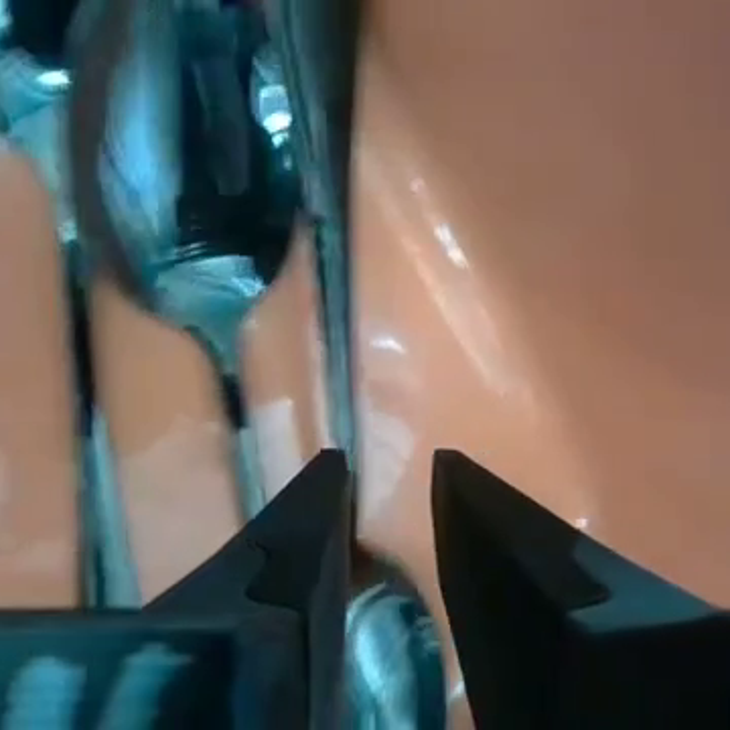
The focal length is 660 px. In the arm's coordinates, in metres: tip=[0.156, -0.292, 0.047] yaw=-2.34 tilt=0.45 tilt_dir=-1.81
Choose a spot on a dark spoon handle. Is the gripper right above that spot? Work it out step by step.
Dark spoon handle: at (325, 305)
Where the gripper would land: (300, 424)
Gap right in the image ≈ 0.005 m
Gap up in the image ≈ 0.027 m
Image right, in the arm's axes = (cos(yaw), sin(yaw)) = (cos(-2.34), sin(-2.34)) = (-0.696, -0.718)
Image up, in the arm's axes = (-sin(yaw), cos(yaw)) = (0.718, -0.696)
Move = gap right × image right + gap up × image up = 0.005 × (-0.696, -0.718) + 0.027 × (0.718, -0.696) = (0.016, -0.022) m
New position = tip + move = (0.156, -0.292) + (0.016, -0.022) = (0.172, -0.314) m
Distance to move = √(0.016² + (-0.022)²) = 0.027 m
Lined up (within 0.02 m)? 0.027 ≥ 0.02, so no
